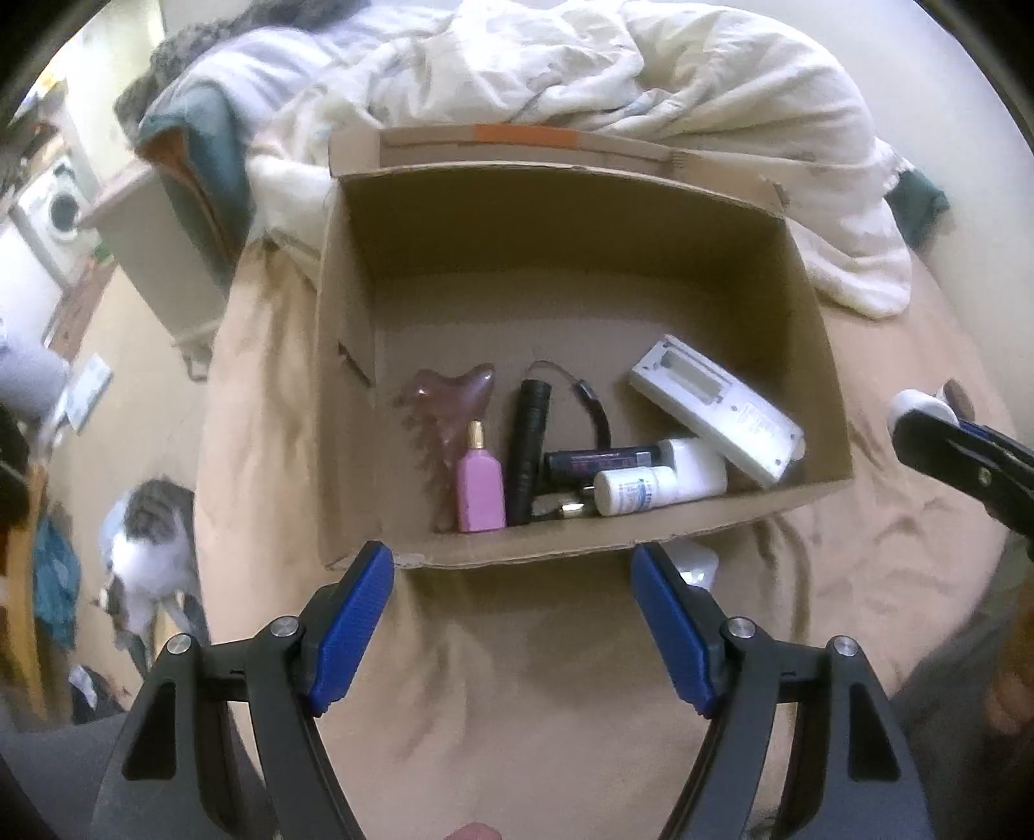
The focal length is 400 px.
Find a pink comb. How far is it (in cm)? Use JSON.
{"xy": [446, 404], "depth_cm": 24.8}
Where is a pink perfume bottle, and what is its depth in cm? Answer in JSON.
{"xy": [480, 483], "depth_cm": 21.7}
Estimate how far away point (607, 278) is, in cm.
27.8
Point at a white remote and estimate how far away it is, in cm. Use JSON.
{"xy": [718, 409], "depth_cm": 23.0}
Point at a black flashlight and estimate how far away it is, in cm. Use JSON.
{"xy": [528, 446], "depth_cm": 23.6}
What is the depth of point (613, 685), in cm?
19.6
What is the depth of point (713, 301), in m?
0.289
